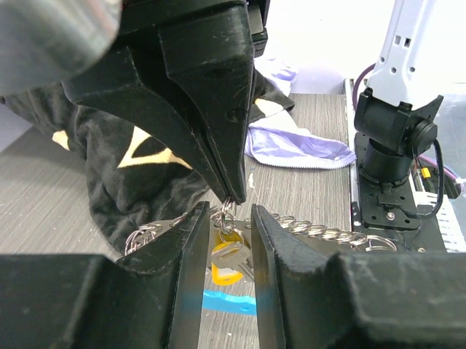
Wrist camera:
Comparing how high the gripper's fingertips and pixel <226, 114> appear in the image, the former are lower.
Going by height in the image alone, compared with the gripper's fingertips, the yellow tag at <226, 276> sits lower.
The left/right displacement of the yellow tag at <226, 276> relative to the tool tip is 3 millimeters to the left.
